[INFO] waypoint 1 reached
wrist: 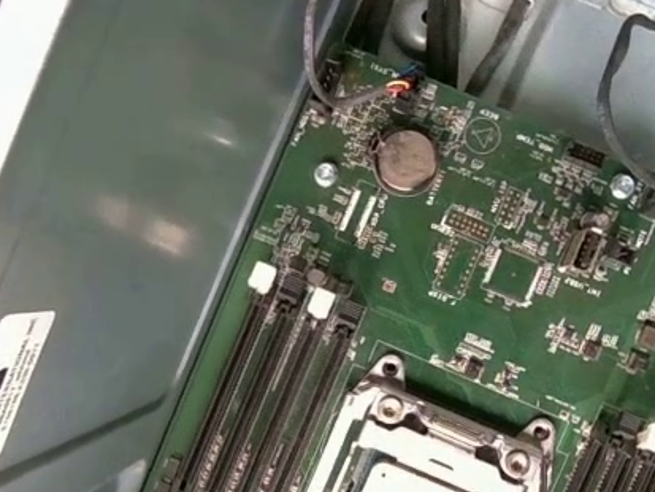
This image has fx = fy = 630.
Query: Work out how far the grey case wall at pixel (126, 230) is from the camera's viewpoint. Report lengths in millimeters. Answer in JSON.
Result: {"result_mm": 135}
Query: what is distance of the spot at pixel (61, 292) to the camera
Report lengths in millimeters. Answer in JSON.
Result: {"result_mm": 119}
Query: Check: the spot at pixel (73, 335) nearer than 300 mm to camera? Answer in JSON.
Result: {"result": true}
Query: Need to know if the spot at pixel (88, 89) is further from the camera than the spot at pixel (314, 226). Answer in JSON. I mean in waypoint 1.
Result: {"result": false}
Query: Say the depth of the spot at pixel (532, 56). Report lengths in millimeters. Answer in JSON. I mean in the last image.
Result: {"result_mm": 230}
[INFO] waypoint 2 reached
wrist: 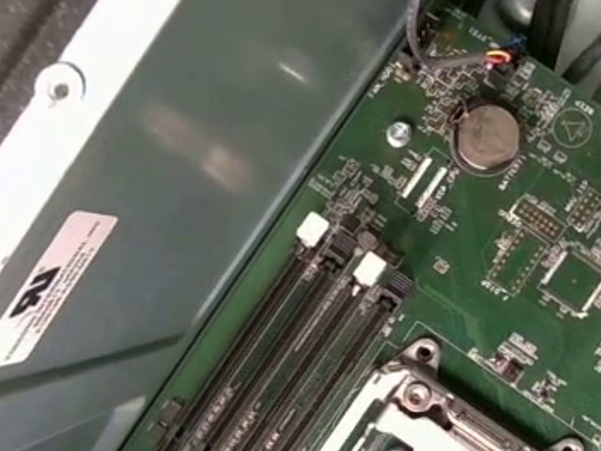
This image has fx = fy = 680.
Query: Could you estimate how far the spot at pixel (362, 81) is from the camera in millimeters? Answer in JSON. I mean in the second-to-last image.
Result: {"result_mm": 220}
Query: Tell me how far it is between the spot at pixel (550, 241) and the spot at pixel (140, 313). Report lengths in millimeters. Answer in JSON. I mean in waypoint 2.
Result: {"result_mm": 124}
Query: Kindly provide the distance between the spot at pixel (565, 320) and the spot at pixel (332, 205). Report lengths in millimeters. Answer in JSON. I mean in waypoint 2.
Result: {"result_mm": 82}
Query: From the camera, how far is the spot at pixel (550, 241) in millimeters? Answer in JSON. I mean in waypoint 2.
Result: {"result_mm": 205}
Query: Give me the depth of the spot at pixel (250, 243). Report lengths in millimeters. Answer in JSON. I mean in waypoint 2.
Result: {"result_mm": 215}
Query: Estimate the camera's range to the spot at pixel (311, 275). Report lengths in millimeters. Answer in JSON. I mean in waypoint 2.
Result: {"result_mm": 212}
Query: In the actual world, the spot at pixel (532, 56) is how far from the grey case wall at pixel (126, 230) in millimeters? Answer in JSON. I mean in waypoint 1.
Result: {"result_mm": 164}
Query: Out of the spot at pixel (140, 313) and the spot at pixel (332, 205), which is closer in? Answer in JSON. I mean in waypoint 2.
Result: {"result": "spot at pixel (140, 313)"}
